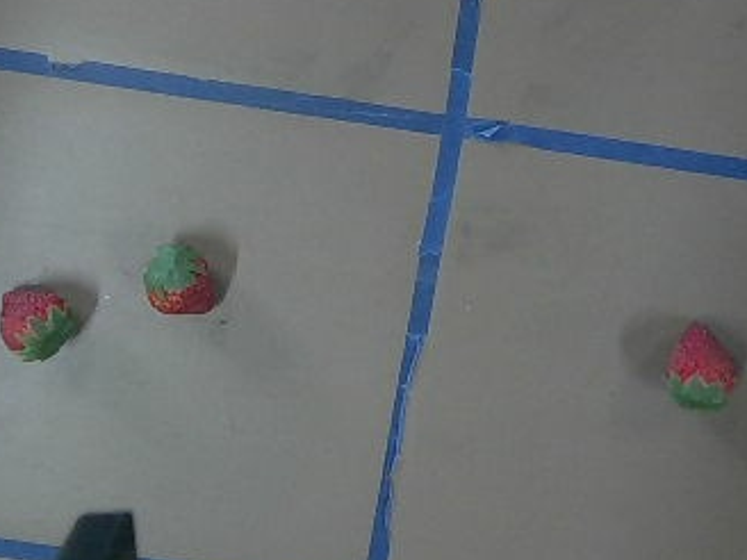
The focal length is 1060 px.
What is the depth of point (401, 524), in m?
0.517
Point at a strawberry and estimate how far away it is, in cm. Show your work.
Pixel: (178, 283)
Edges: (179, 244), (179, 313)
Size in the image = 313 - 244 = 69 px
True size ≈ 3.0 cm
Distance from the camera = focal length × true size / size in the image = 1060 × 3.0 / 69 = 46.1 cm
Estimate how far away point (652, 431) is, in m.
0.513
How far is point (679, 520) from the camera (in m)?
0.519
